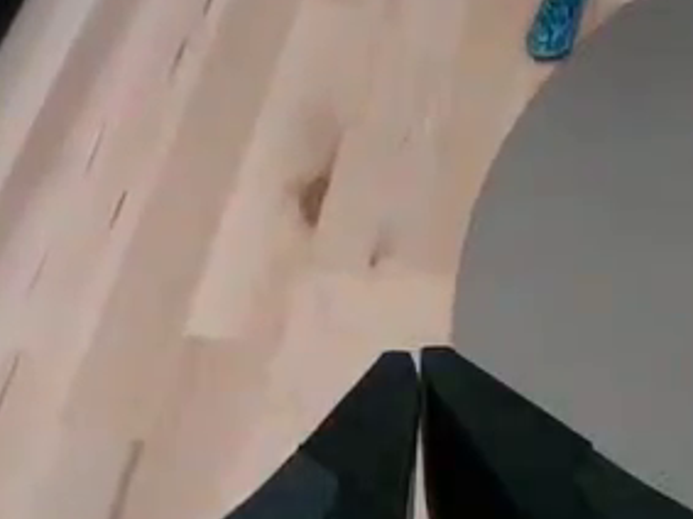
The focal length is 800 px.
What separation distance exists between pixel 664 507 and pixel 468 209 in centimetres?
26.0

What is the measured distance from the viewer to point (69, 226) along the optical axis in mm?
376

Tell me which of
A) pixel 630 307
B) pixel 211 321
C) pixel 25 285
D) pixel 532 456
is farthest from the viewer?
pixel 25 285

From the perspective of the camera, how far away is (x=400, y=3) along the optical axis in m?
0.380

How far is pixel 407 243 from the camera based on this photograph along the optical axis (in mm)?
320

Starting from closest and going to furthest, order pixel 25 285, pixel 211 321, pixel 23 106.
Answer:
pixel 211 321 < pixel 25 285 < pixel 23 106

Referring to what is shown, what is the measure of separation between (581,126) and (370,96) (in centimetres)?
9.5

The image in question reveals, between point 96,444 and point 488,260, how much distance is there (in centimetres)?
17.3

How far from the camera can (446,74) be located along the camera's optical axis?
1.156 ft

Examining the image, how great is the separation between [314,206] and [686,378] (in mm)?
161

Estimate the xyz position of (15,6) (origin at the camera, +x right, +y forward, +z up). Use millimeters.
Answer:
(-195, 462, 149)

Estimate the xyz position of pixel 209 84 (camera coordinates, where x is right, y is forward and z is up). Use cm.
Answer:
(-6.8, 39.2, 8.7)

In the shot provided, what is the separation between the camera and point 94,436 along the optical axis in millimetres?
321

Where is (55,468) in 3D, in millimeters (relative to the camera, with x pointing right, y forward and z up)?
(-118, 319, -85)

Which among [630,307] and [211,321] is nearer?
[630,307]

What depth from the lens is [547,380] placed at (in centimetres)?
27.8

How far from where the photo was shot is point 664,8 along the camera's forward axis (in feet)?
1.097

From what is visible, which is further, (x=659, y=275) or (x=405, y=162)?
(x=405, y=162)

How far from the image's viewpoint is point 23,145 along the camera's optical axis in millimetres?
410

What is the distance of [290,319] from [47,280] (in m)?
0.125

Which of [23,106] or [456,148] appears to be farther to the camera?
[23,106]

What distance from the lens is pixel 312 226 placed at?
33.7cm

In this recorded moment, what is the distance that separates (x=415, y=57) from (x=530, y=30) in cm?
5.2
